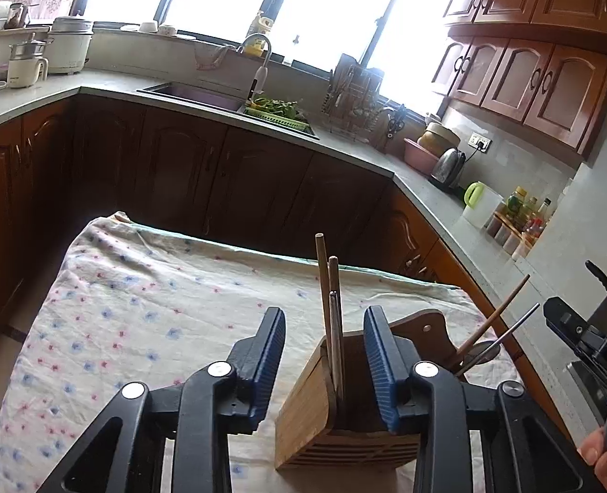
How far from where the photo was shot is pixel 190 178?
1.154m

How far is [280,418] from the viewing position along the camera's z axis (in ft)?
0.858

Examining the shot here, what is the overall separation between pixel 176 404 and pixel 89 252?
1.295 ft

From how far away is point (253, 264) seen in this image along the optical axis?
18.23 inches

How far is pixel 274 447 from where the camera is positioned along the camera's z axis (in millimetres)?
246

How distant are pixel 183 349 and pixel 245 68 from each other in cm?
150.1

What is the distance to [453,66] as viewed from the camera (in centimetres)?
128.9

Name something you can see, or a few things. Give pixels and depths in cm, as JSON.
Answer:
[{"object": "flowered cloth", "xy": [134, 308], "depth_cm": 31.3}, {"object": "wooden holder", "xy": [335, 410], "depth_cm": 16.8}]

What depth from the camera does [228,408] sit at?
66 millimetres

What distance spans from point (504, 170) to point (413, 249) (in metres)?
0.784

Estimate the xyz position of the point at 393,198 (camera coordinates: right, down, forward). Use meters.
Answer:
(0.373, -0.199, 1.182)

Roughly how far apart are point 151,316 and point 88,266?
0.124m

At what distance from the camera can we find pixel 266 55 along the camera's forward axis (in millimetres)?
1286

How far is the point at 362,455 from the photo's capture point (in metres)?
0.205

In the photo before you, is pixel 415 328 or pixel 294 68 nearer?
pixel 415 328

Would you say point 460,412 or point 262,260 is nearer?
point 460,412

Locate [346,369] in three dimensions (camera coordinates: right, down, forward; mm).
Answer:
(31, 91, 204)

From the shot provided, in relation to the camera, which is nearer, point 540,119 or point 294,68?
point 540,119
